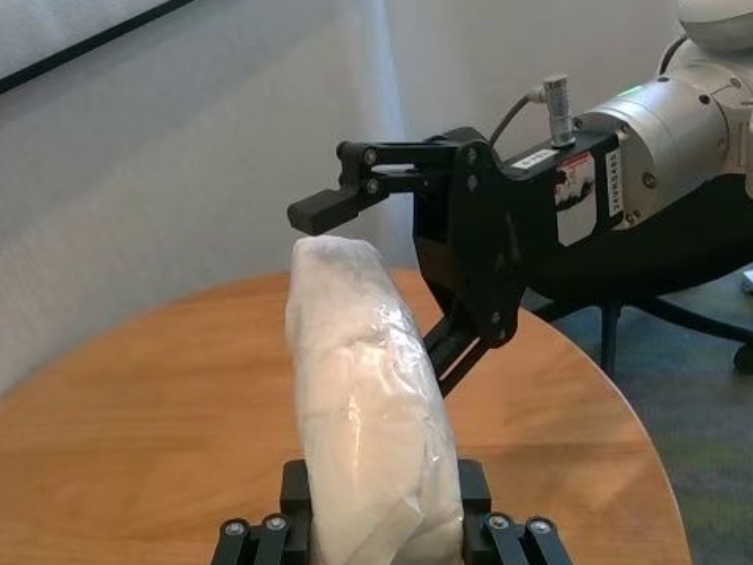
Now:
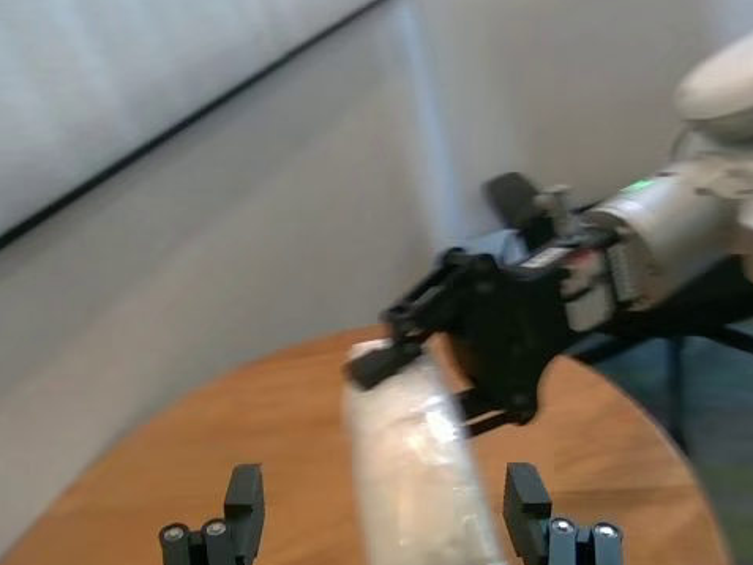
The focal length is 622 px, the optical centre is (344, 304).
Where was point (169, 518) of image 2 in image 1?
[82, 461]
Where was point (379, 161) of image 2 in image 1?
[331, 102]
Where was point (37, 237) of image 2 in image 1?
out of view
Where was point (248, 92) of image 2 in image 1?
[194, 6]
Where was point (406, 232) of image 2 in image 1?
hidden
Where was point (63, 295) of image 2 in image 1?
out of view
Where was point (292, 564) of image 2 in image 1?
[217, 513]
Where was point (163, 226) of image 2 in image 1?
[90, 144]
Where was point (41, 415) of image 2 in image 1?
out of view
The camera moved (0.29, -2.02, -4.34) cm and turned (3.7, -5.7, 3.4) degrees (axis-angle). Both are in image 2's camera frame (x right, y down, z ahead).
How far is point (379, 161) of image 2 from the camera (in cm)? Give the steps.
In image 1: (331, 102)
Lens distortion: small
Without the rotation = (331, 102) rotated by (-3.7, 5.7, -3.4) degrees = (382, 144)
Shift in y = 144 - 161 = -17 px
Pixels from centre = 144 - 304 = -160 px
Depth = (focal length · move down - pixels from centre · move ahead) / shift = (622 · (-2.02) - (-160) · (-4.34)) / (-17) = (-1256.44 - 694.4) / (-17) = -1950.84 / (-17) = 114.8 cm
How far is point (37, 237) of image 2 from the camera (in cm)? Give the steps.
In image 1: out of view, so can't triangulate
Depth ≈ 61.8 cm
